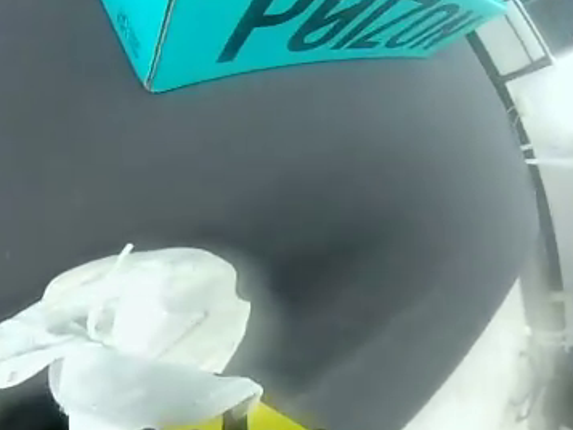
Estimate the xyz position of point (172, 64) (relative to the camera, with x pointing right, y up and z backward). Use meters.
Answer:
(-0.073, 0.106, -0.208)

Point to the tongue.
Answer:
[146,389]

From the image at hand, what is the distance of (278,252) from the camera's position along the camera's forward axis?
0.255 metres

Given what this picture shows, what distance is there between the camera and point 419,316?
0.322 metres

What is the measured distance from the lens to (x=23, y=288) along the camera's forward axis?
16.4 centimetres

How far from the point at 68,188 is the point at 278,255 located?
15.9cm

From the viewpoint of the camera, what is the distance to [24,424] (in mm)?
141

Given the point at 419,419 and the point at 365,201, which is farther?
the point at 419,419

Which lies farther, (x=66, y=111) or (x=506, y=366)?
(x=506, y=366)

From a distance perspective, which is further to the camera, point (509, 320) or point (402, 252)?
point (509, 320)

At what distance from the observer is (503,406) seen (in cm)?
177.6

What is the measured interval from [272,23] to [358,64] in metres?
0.166

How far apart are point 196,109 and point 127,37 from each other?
0.081 meters

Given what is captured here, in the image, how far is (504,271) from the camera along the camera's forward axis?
44.0cm

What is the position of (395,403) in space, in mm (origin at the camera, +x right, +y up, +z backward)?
(117, -183, -292)

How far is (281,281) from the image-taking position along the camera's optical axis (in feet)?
0.827

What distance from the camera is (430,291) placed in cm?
33.6

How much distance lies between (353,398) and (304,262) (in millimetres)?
134
